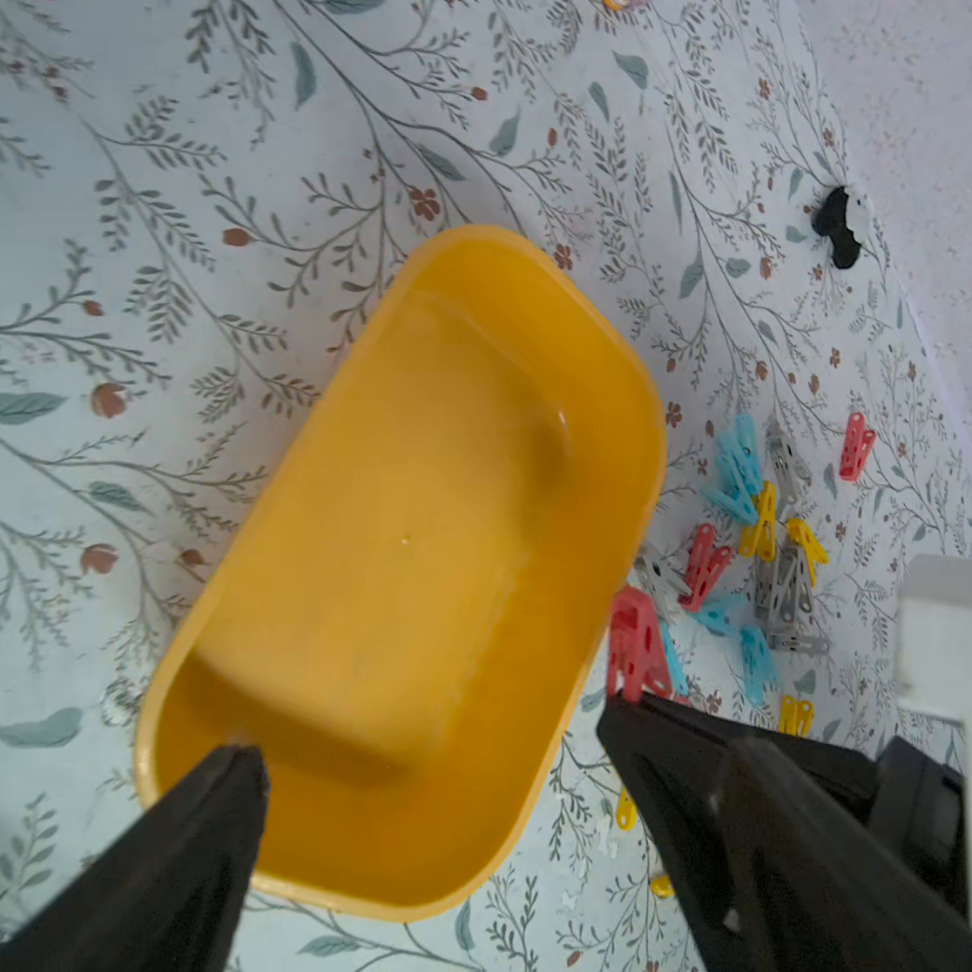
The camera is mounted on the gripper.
Query: I need the distance from the fingertips to the loose clothespins at (753, 542).
A) 22.0 inches B) 15.2 inches
Result: B
